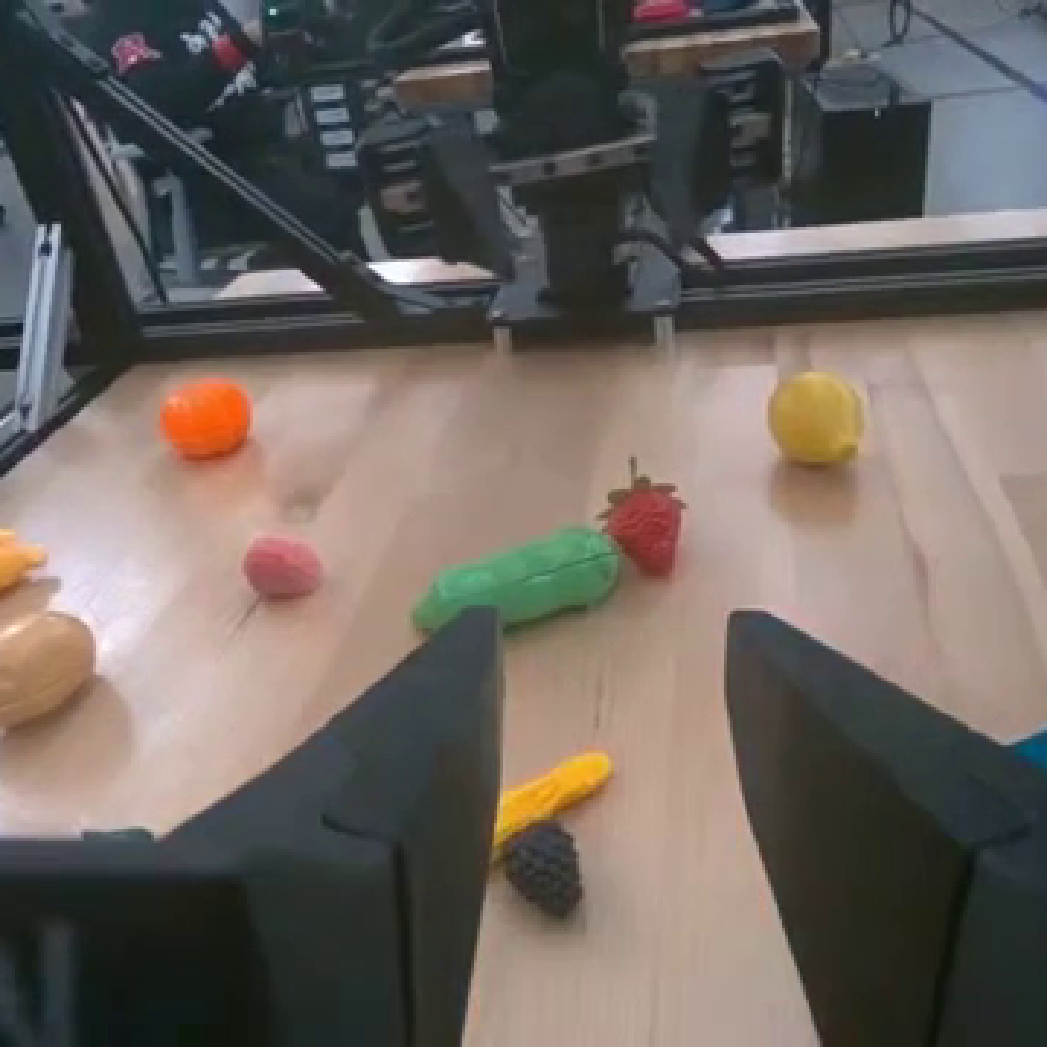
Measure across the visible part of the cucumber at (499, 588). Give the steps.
True span ≈ 8.9 cm
Edge pixels: (414, 611), (619, 556)
Span in the image = √((619 − 414)² + (611 − 556)²) = 212 px
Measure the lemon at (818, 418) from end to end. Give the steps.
True span ≈ 4.3 cm
Edge pixels: (769, 418), (862, 418)
Span in the image = 862 − 769 = 93 px
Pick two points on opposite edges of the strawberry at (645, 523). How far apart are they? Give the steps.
True span ≈ 3.6 cm
Edge pixels: (627, 553), (670, 483)
Span in the image = √((670 − 627)² + (553 − 483)²) = 82 px
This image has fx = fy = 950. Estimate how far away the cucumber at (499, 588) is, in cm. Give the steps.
Depth = focal length × true span / span in the image = 950 × 8.9 / 212 = 39.9 cm
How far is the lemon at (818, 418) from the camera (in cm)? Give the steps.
Depth = focal length × true span / span in the image = 950 × 4.3 / 93 = 43.9 cm
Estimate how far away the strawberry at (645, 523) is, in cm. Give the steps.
Depth = focal length × true span / span in the image = 950 × 3.6 / 82 = 41.7 cm
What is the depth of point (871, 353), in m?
0.57
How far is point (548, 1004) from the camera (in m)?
0.26
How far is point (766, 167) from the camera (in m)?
0.42
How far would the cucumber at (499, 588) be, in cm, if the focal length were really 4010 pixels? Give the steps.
Depth = focal length × true span / span in the image = 4010 × 8.9 / 212 = 168.3 cm
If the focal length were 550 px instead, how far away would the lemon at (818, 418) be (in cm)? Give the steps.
Depth = focal length × true span / span in the image = 550 × 4.3 / 93 = 25.4 cm
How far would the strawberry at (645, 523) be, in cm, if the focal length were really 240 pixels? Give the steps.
Depth = focal length × true span / span in the image = 240 × 3.6 / 82 = 10.5 cm
